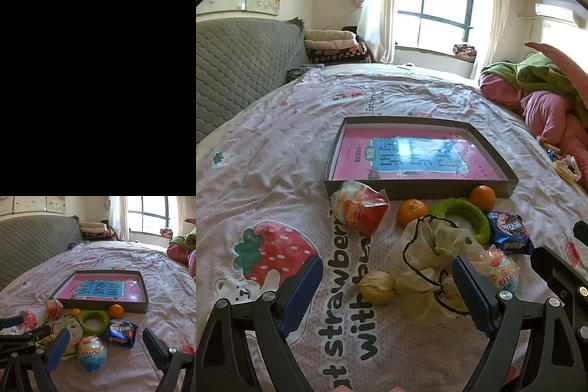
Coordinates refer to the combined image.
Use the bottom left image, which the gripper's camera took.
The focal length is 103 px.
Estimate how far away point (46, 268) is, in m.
0.59
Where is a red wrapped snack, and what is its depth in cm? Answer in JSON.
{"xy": [54, 309], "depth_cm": 23.5}
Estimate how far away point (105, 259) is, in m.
0.65
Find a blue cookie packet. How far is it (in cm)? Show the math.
Position in the image: (121, 333)
Endpoints: (106, 328), (135, 337)
Apparent size = √((135 − 106)² + (337 − 328)²) = 30 px
True size ≈ 6.1 cm
Depth = focal length × true size ÷ apparent size = 103 × 6.1 ÷ 30 = 20.9 cm
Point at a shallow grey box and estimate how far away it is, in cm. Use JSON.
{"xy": [101, 305], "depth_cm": 27.3}
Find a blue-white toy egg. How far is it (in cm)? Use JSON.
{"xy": [92, 354], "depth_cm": 14.7}
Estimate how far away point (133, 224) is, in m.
2.56
